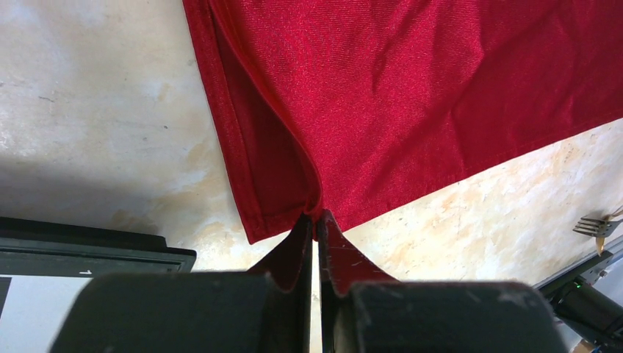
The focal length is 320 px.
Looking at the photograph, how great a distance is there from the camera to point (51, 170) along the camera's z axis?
0.104 m

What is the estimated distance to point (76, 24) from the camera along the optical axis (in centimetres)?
8.9

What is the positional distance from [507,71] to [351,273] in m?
0.166

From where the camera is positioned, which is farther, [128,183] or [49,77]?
[128,183]

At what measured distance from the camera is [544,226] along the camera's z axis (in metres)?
0.321

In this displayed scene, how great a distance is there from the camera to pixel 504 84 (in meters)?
0.183

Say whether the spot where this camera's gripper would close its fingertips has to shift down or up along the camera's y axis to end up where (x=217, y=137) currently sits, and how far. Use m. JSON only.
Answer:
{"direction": "up", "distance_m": 0.035}

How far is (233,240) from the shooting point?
0.152 meters

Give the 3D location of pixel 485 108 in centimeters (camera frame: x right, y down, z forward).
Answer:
(9.9, -4.0, 18.5)

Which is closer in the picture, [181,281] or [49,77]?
[181,281]

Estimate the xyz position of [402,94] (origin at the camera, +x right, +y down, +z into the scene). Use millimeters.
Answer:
(42, -40, 154)

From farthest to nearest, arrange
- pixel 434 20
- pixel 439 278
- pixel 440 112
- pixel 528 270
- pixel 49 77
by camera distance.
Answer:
1. pixel 528 270
2. pixel 439 278
3. pixel 440 112
4. pixel 434 20
5. pixel 49 77

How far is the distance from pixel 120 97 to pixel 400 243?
0.181 meters

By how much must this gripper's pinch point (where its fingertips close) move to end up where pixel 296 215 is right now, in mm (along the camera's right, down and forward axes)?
(-10, 0, 4)

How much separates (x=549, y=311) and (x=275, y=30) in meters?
0.113

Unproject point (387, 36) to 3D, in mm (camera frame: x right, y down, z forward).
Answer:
(31, -60, 136)

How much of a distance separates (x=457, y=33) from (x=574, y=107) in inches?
5.30

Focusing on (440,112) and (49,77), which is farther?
(440,112)

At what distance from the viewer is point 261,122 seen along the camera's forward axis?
0.127 meters

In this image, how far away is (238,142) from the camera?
0.417 feet

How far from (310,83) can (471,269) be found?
25.1cm

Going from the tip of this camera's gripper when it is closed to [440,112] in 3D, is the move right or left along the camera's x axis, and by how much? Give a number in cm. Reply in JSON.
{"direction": "right", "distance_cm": 6.7}

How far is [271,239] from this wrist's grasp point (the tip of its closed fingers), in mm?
30

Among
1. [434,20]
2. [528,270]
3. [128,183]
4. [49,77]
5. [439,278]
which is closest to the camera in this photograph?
[49,77]

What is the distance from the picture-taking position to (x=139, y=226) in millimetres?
128

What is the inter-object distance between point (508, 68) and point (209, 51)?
16.3cm

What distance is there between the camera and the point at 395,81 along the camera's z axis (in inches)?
5.87
